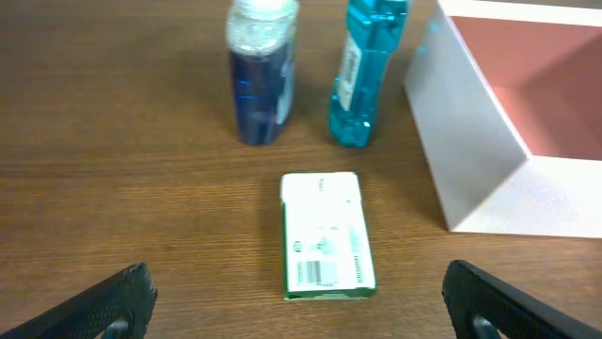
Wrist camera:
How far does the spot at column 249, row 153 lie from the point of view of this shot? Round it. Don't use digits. eleven inches
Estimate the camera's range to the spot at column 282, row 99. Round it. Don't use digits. ten inches
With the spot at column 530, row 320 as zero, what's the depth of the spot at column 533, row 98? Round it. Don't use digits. eleven inches
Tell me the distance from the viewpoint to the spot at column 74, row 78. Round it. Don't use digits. thirteen inches
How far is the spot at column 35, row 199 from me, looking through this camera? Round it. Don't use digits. nine inches
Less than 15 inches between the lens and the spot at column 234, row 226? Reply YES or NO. YES
